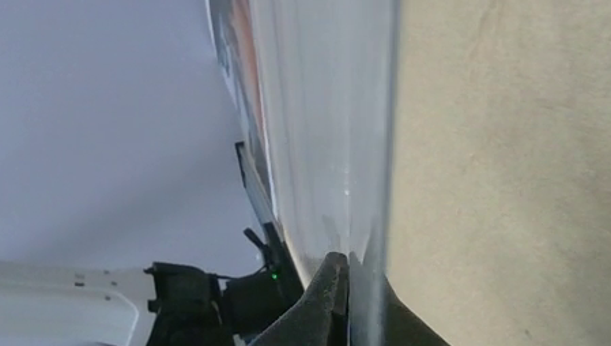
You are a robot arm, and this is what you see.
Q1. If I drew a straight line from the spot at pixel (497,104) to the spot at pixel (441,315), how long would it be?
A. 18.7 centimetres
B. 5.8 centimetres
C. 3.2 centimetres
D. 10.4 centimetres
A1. D.

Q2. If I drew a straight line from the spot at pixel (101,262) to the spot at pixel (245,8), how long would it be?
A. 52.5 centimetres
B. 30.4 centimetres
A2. A.

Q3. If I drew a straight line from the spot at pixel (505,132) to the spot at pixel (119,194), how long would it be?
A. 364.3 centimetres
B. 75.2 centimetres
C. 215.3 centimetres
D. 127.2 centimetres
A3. B.

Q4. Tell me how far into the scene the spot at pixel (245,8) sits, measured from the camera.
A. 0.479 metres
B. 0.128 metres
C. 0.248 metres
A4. A.

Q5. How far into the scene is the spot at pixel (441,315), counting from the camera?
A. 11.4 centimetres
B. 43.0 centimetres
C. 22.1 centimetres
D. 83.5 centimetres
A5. C.

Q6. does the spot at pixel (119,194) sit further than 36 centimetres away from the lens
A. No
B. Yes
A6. B.

